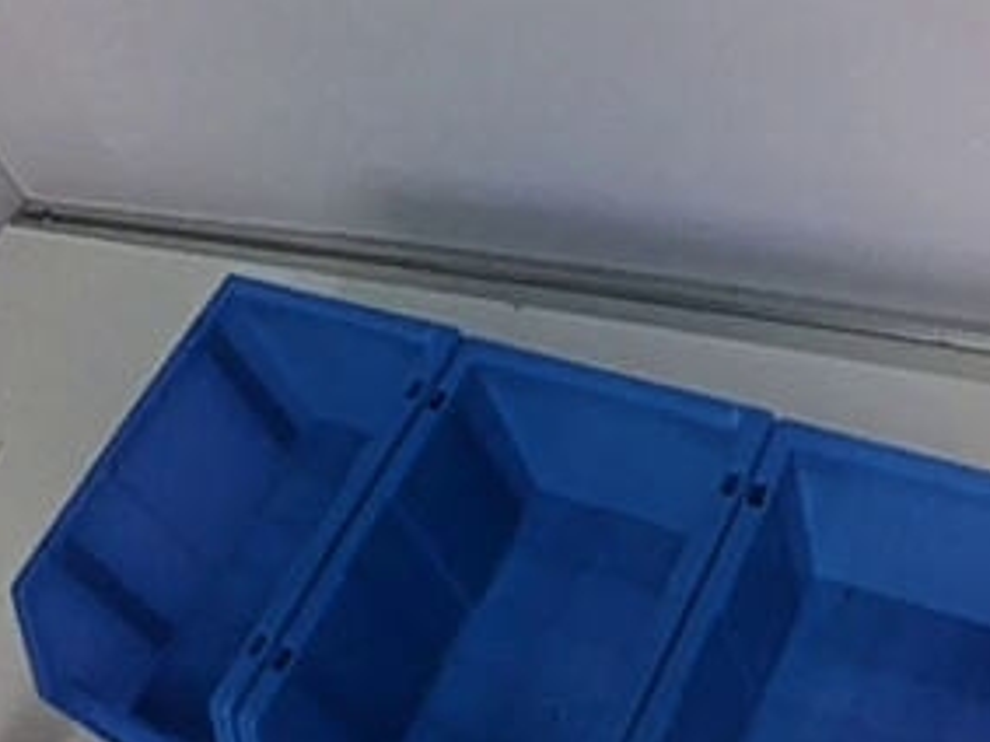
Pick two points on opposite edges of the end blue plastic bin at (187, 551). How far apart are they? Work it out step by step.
Actual span: about 24.1 cm
Opposite edges: (113, 739), (311, 294)
Span in the image = sqrt((311 - 113)^2 + (739 - 294)^2) = 487 px
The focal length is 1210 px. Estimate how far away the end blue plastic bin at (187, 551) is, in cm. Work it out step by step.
Depth = focal length * actual span / span in the image = 1210 * 24.1 / 487 = 59.9 cm
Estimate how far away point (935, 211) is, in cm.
58.6
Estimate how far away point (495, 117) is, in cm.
66.1
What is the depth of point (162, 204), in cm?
87.2
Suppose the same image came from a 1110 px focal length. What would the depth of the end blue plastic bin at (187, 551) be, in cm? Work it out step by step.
Depth = focal length * actual span / span in the image = 1110 * 24.1 / 487 = 54.9 cm
